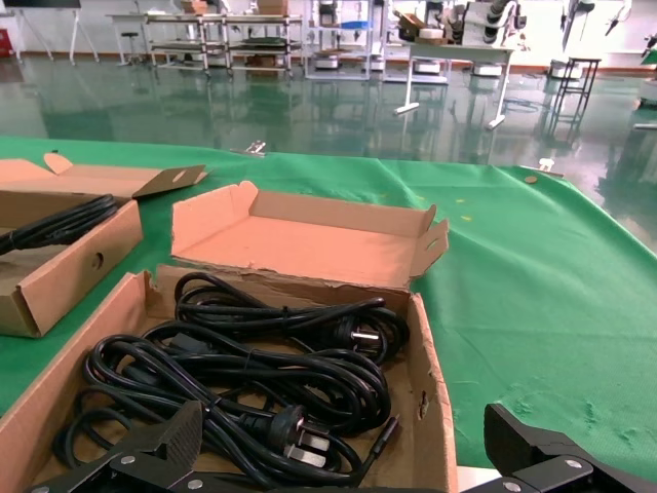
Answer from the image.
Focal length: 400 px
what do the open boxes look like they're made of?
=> They look like brown cardboard.
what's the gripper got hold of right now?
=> nothing, jaws are open and empty
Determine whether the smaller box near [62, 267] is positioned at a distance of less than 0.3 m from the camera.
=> no
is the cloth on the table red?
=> no, it's green
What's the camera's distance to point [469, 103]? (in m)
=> 3.71 m
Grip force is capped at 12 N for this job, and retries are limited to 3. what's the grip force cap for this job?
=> The grip force cap is 12 N.
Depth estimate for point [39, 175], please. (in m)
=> 0.62 m
